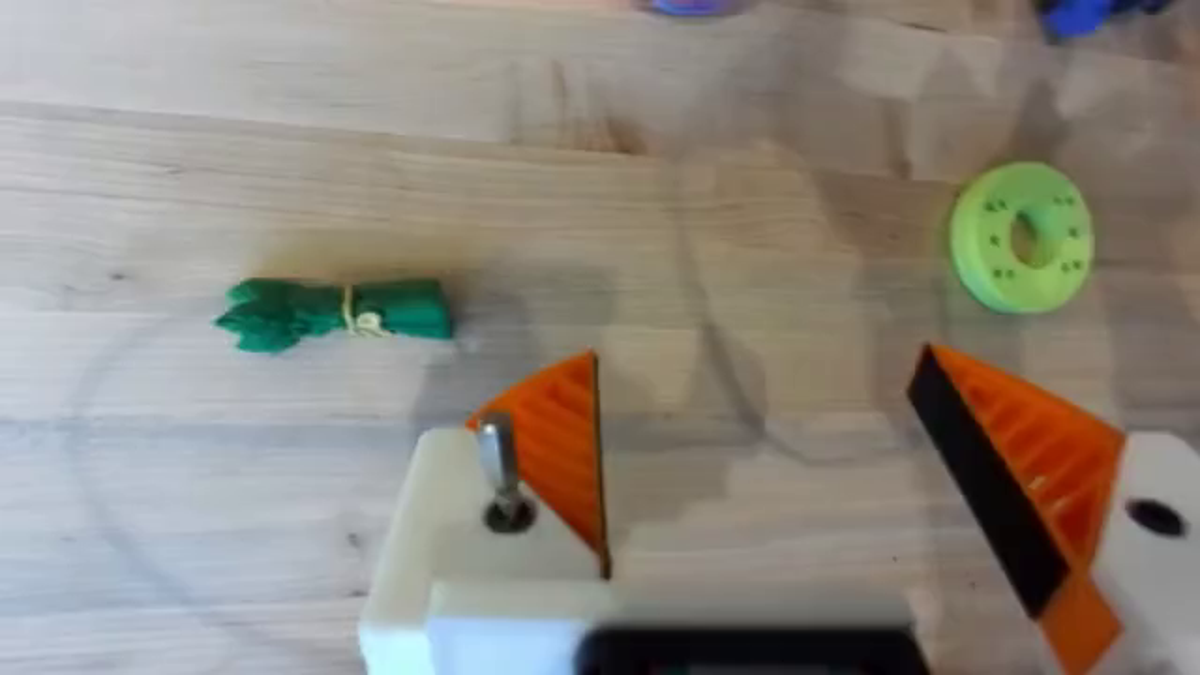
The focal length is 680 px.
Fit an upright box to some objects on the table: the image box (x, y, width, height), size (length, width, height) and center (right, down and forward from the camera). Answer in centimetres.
green cloth bundle: [216, 278, 238, 76]; [9.7, 3.2, 3.0]; [-12.1, -1.0, 31.9] cm
lime green ring: [951, 163, 144, 150]; [8.8, 8.6, 1.9]; [25.0, -5.8, 41.3] cm

